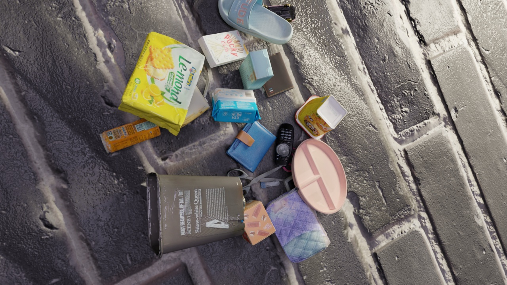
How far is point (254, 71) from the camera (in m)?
0.99
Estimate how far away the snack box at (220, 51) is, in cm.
103.3
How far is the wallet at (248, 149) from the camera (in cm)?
106.8
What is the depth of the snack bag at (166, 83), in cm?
92.6
